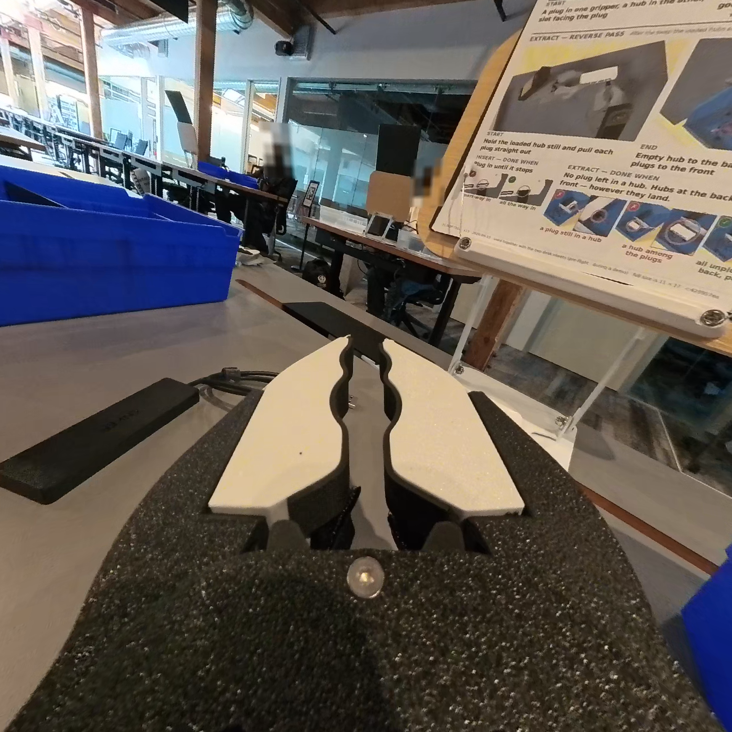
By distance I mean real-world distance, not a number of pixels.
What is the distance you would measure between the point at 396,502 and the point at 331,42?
6147 mm

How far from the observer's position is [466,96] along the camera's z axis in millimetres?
3435

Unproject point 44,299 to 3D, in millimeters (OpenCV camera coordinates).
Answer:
(-286, -59, 274)

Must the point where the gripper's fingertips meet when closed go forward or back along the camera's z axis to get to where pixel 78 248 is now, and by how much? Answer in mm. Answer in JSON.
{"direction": "forward", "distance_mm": 130}

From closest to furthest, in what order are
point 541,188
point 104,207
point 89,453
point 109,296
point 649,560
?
1. point 89,453
2. point 649,560
3. point 541,188
4. point 109,296
5. point 104,207

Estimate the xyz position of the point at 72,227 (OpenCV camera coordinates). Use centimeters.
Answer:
(-25.1, -11.8, 26.2)

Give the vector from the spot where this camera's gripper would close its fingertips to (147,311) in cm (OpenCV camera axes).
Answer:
(-25.3, -5.3, 21.3)

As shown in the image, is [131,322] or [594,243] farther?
[131,322]

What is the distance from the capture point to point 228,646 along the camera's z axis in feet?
0.136

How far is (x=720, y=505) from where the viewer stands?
0.319 meters

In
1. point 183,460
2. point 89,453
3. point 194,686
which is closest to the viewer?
point 194,686

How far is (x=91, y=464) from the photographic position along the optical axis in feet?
0.543

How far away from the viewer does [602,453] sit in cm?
35.2

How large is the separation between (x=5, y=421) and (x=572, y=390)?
3.249 metres

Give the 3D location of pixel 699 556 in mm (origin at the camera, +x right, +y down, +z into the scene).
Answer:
(263, 150, 242)

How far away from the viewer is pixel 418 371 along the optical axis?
10.3cm

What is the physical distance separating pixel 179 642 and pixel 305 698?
1.9 centimetres

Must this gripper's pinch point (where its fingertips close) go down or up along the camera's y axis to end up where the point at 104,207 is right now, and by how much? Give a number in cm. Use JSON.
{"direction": "up", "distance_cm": 21.3}

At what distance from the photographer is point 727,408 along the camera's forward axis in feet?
8.277

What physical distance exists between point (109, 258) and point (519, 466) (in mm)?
385

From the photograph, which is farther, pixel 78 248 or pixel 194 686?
pixel 78 248

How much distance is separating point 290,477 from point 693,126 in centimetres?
38.0

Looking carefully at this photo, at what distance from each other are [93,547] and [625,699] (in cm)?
19.1

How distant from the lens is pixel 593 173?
26.6 centimetres

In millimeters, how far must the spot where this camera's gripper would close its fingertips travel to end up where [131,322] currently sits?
310

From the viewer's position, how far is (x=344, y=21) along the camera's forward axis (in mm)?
4049
